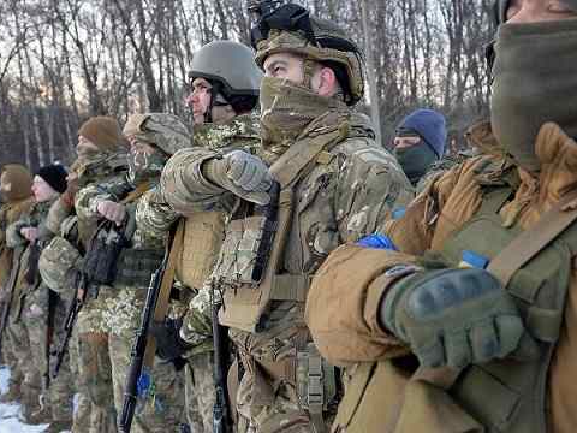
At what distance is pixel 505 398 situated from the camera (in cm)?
108

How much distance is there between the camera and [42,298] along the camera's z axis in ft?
18.5

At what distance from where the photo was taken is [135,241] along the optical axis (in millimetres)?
3992

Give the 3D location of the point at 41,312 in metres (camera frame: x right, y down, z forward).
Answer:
(-2.07, 0.80, 5.67)

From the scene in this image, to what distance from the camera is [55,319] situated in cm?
567

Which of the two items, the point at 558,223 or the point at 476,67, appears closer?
the point at 558,223

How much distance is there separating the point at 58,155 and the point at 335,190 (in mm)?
22057

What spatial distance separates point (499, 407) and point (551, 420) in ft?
0.26

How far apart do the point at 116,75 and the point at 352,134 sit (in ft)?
61.5

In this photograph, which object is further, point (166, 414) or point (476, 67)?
point (476, 67)

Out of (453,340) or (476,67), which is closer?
(453,340)

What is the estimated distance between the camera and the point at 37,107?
23.4 meters

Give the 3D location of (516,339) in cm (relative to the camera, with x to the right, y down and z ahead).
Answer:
(33, 18, 102)

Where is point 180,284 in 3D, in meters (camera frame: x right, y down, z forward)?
(-0.55, 0.35, 3.49)

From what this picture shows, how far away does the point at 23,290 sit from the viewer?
19.3 ft

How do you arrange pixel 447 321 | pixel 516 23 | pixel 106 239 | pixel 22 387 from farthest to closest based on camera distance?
pixel 22 387, pixel 106 239, pixel 516 23, pixel 447 321

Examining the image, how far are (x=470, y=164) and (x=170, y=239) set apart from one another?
88.5 inches

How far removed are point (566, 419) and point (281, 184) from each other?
4.77ft

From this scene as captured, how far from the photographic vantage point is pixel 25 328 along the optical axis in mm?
6179

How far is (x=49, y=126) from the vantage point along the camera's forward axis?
21295 millimetres

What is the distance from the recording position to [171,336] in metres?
3.18

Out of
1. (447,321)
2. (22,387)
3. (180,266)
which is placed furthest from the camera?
(22,387)

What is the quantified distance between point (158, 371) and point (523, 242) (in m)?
2.98
